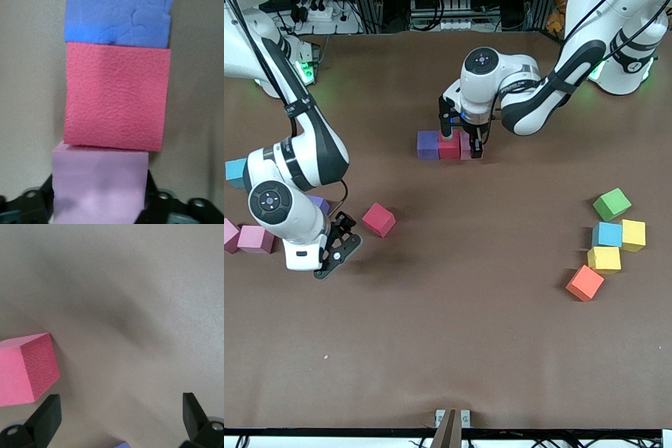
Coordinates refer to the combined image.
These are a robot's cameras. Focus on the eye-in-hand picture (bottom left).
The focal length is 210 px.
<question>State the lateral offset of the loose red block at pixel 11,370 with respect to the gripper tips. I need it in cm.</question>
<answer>11.0 cm left</answer>
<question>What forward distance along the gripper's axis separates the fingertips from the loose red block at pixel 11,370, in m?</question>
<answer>0.039 m</answer>
